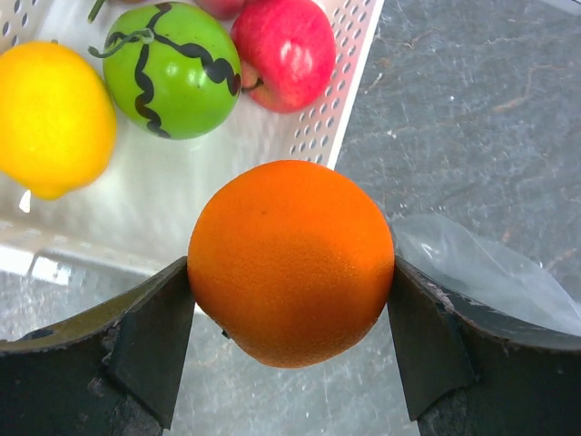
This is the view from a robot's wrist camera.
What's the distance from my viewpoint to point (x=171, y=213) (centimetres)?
27.2 cm.
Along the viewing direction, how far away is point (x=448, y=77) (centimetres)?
41.7 cm.
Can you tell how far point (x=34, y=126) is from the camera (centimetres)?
17.9 cm.
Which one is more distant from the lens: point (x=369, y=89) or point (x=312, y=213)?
Point (x=369, y=89).
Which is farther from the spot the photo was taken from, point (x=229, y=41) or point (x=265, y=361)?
Point (x=229, y=41).
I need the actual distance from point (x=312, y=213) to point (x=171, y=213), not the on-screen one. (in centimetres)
18.9 cm.
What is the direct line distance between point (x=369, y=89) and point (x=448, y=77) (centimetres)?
12.3 cm.
